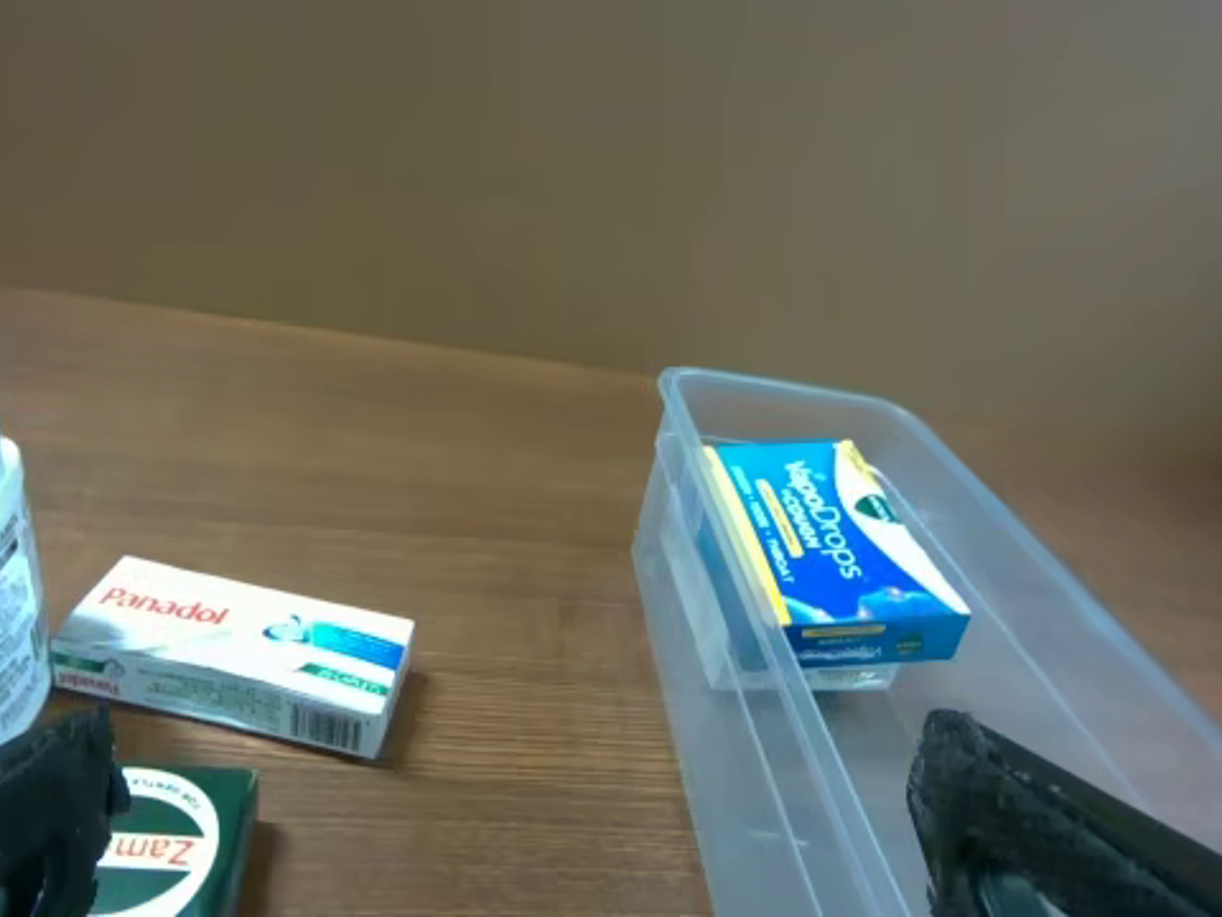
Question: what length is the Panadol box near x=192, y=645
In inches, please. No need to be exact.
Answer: I make the Panadol box near x=192, y=645 about 5 inches.

